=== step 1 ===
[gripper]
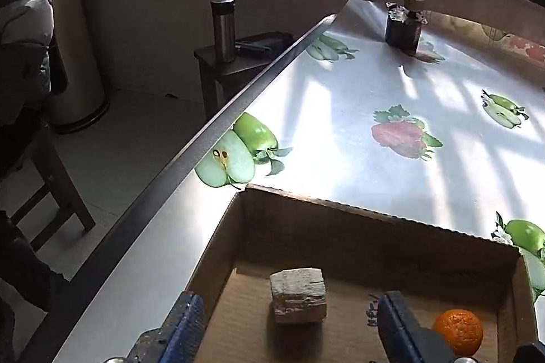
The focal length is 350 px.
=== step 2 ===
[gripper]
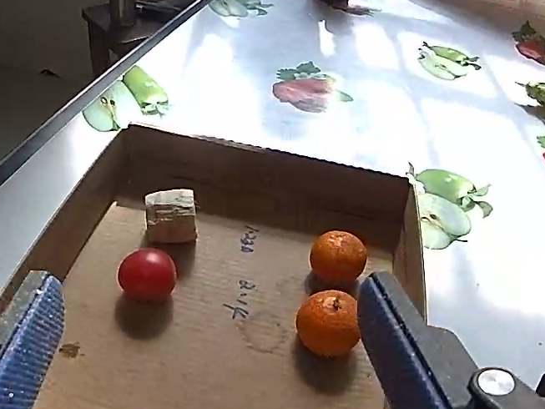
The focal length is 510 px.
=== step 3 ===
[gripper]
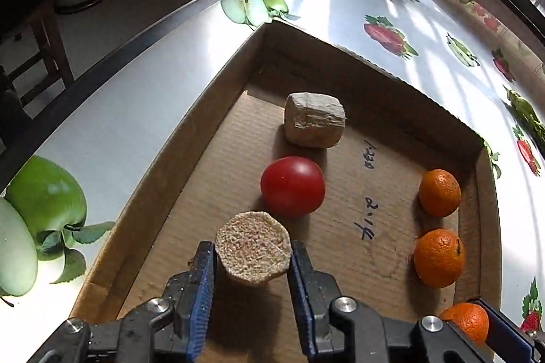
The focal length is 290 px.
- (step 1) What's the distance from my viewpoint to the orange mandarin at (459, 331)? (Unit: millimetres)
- 173 millimeters
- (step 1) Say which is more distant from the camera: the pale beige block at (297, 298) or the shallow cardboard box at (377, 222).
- the shallow cardboard box
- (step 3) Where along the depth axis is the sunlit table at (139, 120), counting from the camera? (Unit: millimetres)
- 150 millimeters
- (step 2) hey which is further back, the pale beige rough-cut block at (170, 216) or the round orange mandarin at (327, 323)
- the pale beige rough-cut block
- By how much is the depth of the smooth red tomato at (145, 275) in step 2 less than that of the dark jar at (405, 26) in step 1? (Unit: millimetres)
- 191 millimeters
